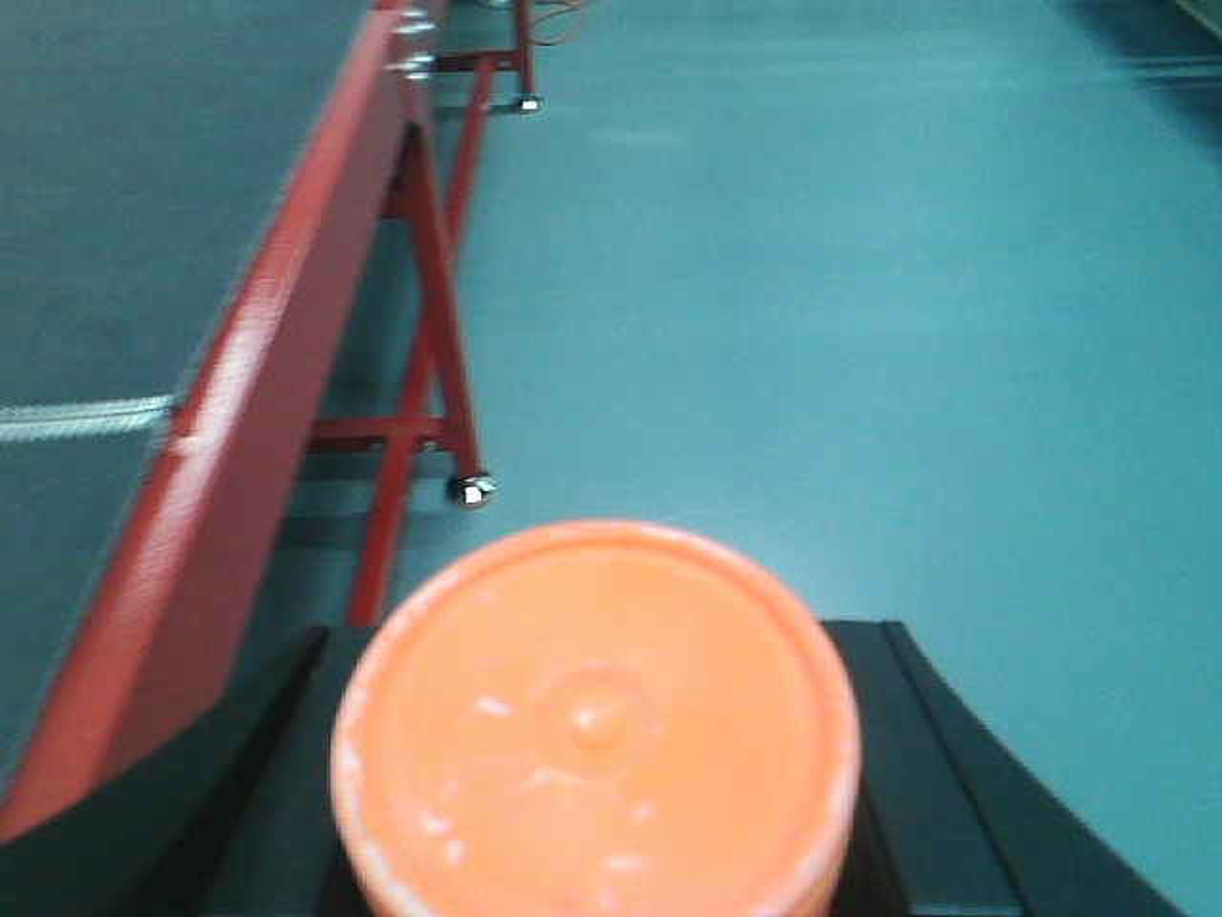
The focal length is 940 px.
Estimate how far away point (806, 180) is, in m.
2.261
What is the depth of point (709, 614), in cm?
9.8
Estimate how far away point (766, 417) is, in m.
1.627
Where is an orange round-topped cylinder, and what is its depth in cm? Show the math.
Location: (596, 734)
Edge pixels: (337, 718), (858, 718)
Apparent size = 858 - 337 = 521 px
True size ≈ 4.9 cm
Depth = focal length · true size / apparent size = 940 · 4.9 / 521 = 8.8 cm
